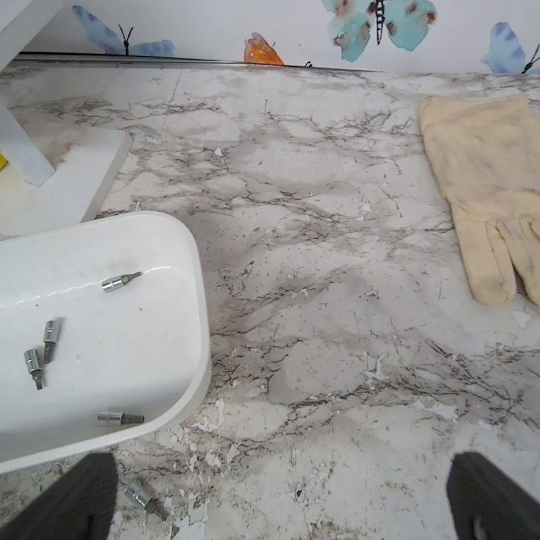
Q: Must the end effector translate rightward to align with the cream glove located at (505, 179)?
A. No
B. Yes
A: B
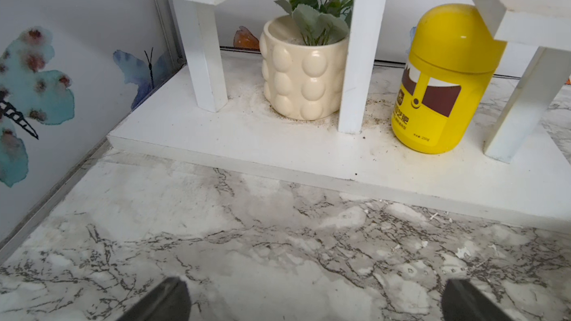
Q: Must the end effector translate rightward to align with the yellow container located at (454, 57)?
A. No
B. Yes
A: B
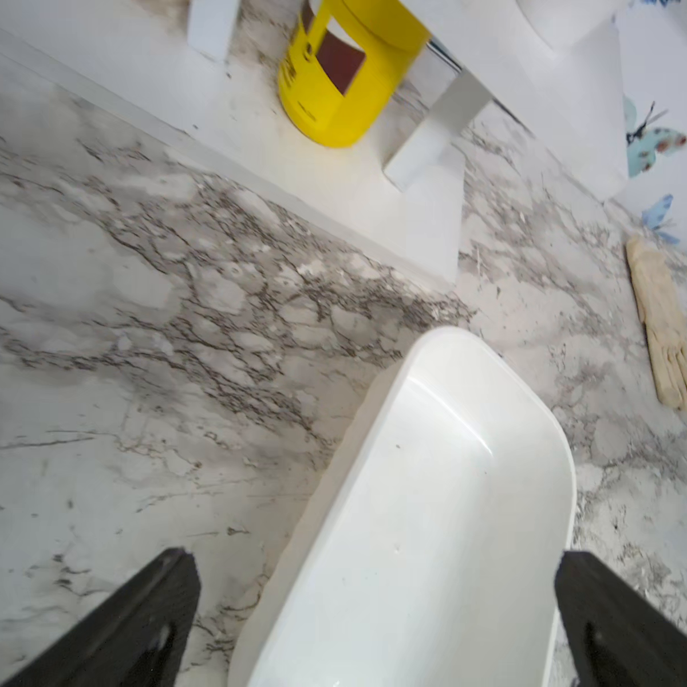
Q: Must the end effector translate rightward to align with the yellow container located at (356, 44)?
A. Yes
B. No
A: B
